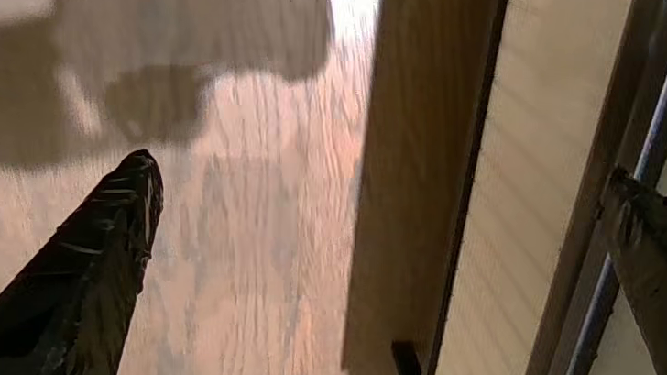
Q: Find the depth of the spot at pixel column 540, row 239.
A: 27.5 centimetres
Q: The spot at pixel column 493, row 71 and the spot at pixel column 440, row 8: distance?
A: 11.8 centimetres
Q: Does the gap between the lens and the spot at pixel column 493, row 71 exceed 79 centimetres? (Y/N)
A: N
Q: Please tell me the depth of the spot at pixel column 440, row 8 as seen from the camera.
A: 43.7 centimetres
